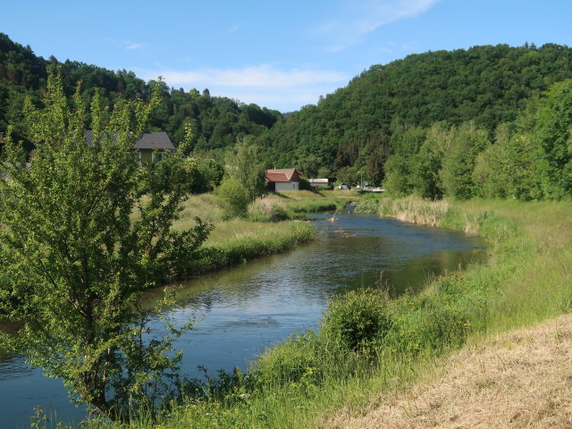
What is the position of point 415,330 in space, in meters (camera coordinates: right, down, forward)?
(2.75, 2.47, 10.44)

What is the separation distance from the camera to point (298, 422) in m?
6.16

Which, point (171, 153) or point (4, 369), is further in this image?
point (4, 369)

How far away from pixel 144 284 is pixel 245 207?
32445mm

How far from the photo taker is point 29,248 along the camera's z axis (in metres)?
7.67

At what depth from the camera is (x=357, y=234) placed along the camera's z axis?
124 ft

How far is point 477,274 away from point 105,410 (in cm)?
1403

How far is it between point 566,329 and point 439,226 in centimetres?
3527

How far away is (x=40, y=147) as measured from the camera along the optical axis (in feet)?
28.2

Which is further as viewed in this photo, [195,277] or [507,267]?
[195,277]

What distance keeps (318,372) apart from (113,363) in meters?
3.68

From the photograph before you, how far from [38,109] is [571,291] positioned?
1119 centimetres

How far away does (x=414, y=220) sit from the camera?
156ft

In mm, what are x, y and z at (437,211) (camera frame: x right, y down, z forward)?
(13758, -284, 44438)

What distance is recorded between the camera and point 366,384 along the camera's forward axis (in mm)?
7395

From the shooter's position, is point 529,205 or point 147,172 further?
point 529,205

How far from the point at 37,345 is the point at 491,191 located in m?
47.3

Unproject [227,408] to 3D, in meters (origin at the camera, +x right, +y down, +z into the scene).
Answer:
(-0.91, 3.01, 7.57)

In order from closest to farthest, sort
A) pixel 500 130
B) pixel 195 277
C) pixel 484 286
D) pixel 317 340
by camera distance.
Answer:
1. pixel 317 340
2. pixel 484 286
3. pixel 195 277
4. pixel 500 130

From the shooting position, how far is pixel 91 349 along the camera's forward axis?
24.6ft

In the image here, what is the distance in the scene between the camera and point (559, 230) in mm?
21828

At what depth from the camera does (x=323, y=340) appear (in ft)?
35.6

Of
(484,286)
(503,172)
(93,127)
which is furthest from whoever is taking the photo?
(503,172)
